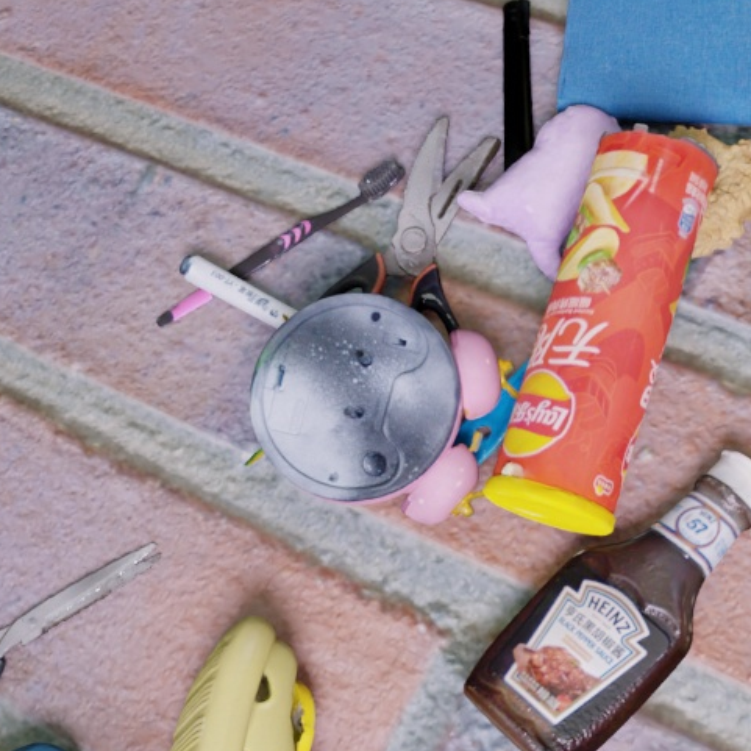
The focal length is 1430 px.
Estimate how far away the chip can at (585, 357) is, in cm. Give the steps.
Opposite edges: (673, 138), (544, 525)
Actual size across the line of sight ≈ 22.1 cm
Size in the image = √((673 - 544)² + (525 - 138)²) = 408 px
Depth = focal length · actual size / size in the image = 1430 · 22.1 / 408 = 77.5 cm
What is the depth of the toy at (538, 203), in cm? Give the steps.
Opposite edges: (605, 113), (509, 233)
Actual size across the line of sight ≈ 9.3 cm
Size in the image = √((605 - 509)² + (233 - 113)²) = 154 px
Depth = focal length · actual size / size in the image = 1430 · 9.3 / 154 = 86.4 cm
